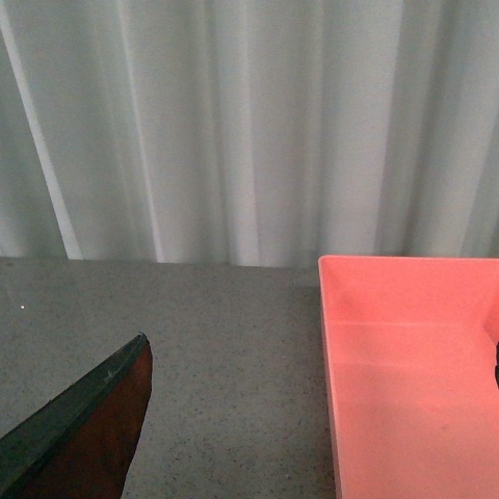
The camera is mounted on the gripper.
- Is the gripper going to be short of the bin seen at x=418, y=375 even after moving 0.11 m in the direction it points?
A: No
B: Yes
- B
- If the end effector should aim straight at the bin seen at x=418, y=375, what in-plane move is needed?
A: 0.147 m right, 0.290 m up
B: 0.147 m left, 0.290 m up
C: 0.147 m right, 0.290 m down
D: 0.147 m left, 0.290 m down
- C
